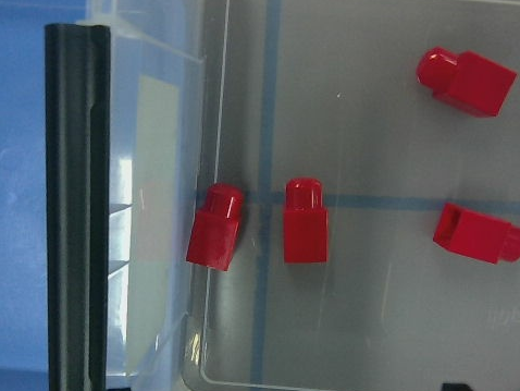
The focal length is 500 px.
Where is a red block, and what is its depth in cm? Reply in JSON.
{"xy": [472, 83], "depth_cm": 33.1}
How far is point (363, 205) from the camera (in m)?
0.381
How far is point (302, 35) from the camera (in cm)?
36.0
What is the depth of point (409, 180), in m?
0.376
